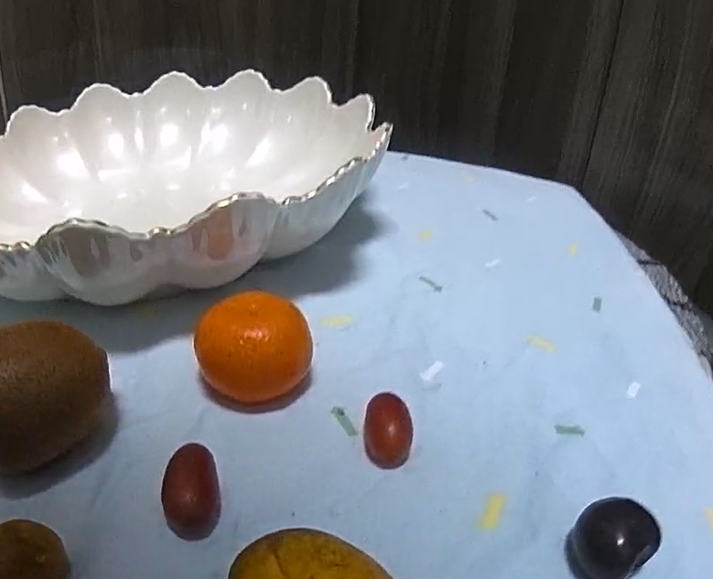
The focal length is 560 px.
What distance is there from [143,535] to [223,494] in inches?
1.21

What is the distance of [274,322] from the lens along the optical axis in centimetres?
20.6

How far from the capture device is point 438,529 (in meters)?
0.166

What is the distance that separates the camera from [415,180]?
1.404ft

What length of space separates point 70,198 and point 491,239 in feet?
0.932

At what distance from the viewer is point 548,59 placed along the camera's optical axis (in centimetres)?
47.5

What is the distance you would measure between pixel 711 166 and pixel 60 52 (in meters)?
0.615

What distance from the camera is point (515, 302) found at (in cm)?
28.7

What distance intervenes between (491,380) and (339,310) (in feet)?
0.261

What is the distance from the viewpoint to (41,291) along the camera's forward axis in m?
0.228

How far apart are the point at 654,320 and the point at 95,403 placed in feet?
0.902

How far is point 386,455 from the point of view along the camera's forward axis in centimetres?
18.6

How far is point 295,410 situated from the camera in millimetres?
210

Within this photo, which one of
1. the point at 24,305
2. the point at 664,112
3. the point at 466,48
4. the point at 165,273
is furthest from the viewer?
the point at 466,48

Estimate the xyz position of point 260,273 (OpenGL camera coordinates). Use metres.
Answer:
(-0.050, 0.009, -0.294)

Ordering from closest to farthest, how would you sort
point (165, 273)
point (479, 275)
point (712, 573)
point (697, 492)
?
point (712, 573) → point (697, 492) → point (165, 273) → point (479, 275)

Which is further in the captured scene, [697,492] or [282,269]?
[282,269]

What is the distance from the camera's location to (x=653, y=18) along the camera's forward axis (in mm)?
373

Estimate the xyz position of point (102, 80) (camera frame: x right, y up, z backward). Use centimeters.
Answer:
(-27.2, 25.2, -56.2)

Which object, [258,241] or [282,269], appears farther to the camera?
[282,269]

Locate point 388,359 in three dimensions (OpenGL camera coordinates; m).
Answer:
(0.014, -0.030, -0.239)

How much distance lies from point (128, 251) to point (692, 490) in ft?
0.785
